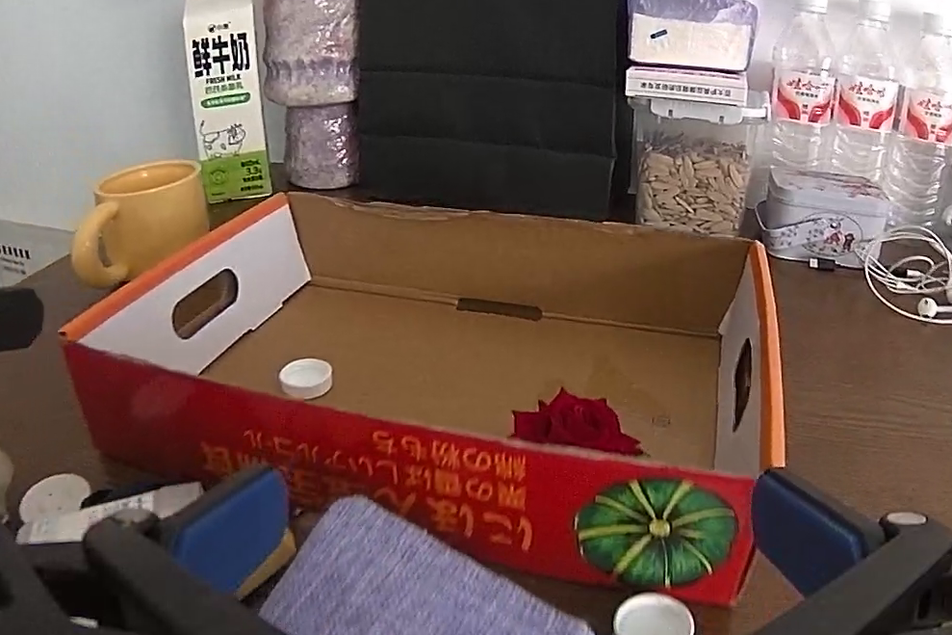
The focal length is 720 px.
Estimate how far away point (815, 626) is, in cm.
6.3
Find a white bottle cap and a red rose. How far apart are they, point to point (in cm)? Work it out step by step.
White bottle cap: pixel (305, 377), depth ≈ 39.1 cm
Red rose: pixel (572, 423), depth ≈ 31.4 cm
Difference in the image plane ≈ 14.5 cm
Depth difference = 39.1 - 31.4 = 7.7 cm
Straight-line distance = √(difference in the image plane² + depth difference²) = √(14.5² + 7.7²) = 16.4 cm
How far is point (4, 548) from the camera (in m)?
0.066
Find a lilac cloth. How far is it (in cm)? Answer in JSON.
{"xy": [424, 592], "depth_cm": 20.6}
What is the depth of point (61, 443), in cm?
33.6
